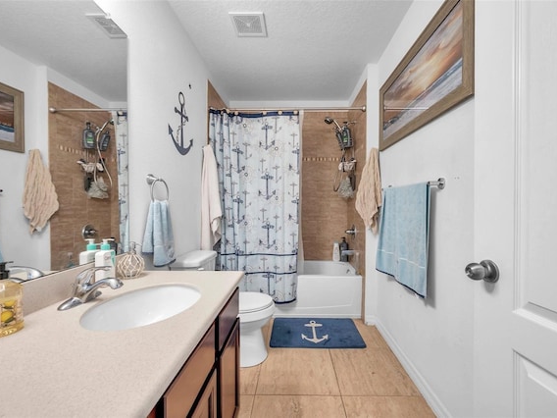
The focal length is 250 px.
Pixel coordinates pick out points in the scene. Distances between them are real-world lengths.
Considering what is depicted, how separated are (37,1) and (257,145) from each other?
1.73 metres

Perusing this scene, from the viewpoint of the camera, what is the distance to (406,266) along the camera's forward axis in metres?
1.53

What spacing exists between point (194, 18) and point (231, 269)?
6.85 ft

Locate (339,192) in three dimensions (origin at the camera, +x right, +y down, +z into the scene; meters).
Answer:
(0.75, -0.19, 2.92)

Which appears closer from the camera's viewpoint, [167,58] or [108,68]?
[108,68]

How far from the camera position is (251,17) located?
1.76 m

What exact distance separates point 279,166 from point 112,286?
5.90ft

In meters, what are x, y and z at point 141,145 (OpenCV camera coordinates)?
(-0.76, -0.35, 1.42)

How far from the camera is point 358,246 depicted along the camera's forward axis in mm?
2618

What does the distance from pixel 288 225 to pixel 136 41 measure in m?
1.78

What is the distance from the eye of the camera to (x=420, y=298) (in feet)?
4.86

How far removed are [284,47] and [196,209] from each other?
62.8 inches

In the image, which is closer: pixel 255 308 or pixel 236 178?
pixel 255 308

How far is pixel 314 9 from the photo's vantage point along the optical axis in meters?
1.68

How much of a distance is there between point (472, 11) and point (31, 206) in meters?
1.84

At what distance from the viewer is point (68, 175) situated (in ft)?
3.14

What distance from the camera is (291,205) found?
2474 millimetres

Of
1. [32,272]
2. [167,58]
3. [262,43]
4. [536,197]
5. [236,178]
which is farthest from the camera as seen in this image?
[236,178]

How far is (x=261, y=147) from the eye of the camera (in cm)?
249

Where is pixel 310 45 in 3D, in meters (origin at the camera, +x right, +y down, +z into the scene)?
(0.28, -1.39, 2.07)

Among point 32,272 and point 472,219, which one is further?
point 472,219

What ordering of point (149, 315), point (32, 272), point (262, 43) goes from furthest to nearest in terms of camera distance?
1. point (262, 43)
2. point (149, 315)
3. point (32, 272)

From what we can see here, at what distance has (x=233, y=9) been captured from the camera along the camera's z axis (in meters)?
1.71
